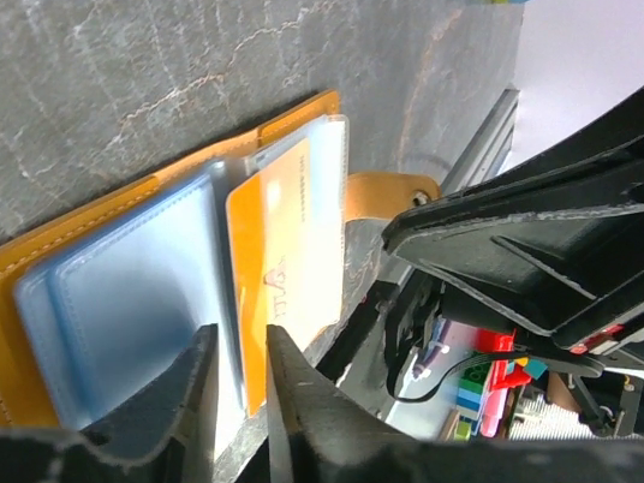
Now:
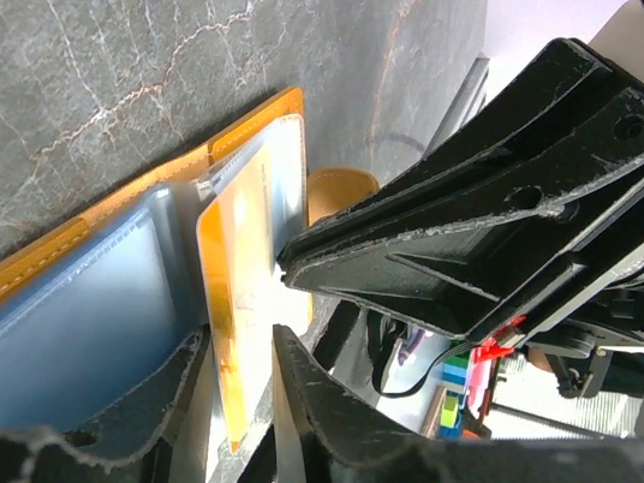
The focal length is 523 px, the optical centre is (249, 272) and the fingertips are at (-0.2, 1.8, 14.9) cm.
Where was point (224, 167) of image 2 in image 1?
[267, 150]
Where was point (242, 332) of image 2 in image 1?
[269, 307]
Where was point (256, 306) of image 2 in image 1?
[285, 286]
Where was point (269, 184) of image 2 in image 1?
[307, 175]
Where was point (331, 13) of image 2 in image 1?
[370, 30]
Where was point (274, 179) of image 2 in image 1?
[313, 171]
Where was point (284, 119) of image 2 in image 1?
[329, 118]
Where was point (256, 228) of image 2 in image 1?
[291, 214]
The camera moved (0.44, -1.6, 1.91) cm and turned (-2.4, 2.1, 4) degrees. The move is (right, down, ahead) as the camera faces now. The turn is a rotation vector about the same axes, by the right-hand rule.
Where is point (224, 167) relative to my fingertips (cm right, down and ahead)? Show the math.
Same point in image 1: (267, 150)
Lens distortion: small
Corrected for the turn = (267, 150) rotated by (2.4, -2.1, -4) degrees = (239, 126)
Parallax in y = 126 - 167 = -41 px
Pixels from centre = 126 - 272 = -146 px
Depth = (focal length · move down - pixels from centre · move ahead) / parallax = (523 · (-1.6) - (-146) · 1.91) / (-41) = (-836.8 - (-278.86)) / (-41) = -557.94 / (-41) = 13.6 cm
Right of the camera = (x - centre x) · depth / focal length = (224 - 249) · 13.6 / 523 = -0.7 cm
Down from the camera = (y - centre y) · depth / focal length = (167 - 272) · 13.6 / 523 = -2.7 cm
Offset = (right, down, depth) - fingertips = (-0.7, -2.7, 13.6) - (-0.2, 1.8, 14.9) = (-0.5, -4.5, -1.3) cm
Would the fingertips close on that exact spot? no
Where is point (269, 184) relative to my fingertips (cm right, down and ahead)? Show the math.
Same point in image 1: (307, 175)
Lens distortion: small
Corrected for the turn = (307, 175) rotated by (2.4, -2.1, -4) degrees = (280, 149)
Parallax in y = 149 - 184 = -35 px
Pixels from centre = 149 - 272 = -123 px
Depth = (focal length · move down - pixels from centre · move ahead) / parallax = (523 · (-1.6) - (-123) · 1.91) / (-35) = (-836.8 - (-234.93)) / (-35) = -601.87 / (-35) = 17.2 cm
Right of the camera = (x - centre x) · depth / focal length = (269 - 249) · 17.2 / 523 = 0.7 cm
Down from the camera = (y - centre y) · depth / focal length = (184 - 272) · 17.2 / 523 = -2.9 cm
Offset = (right, down, depth) - fingertips = (0.7, -2.9, 17.2) - (-0.2, 1.8, 14.9) = (0.9, -4.7, 2.3) cm
Would the fingertips close on that exact spot? no
